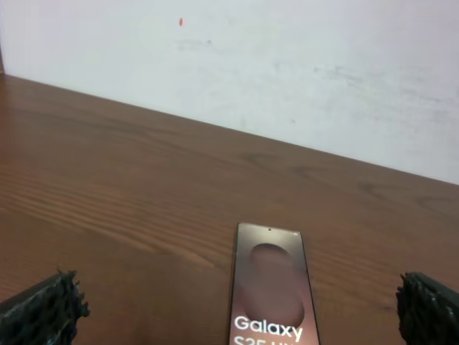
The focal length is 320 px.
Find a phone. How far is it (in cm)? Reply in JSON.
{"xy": [273, 331], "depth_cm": 26.0}
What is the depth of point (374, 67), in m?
0.531
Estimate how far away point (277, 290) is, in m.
0.297
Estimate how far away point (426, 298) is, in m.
0.078
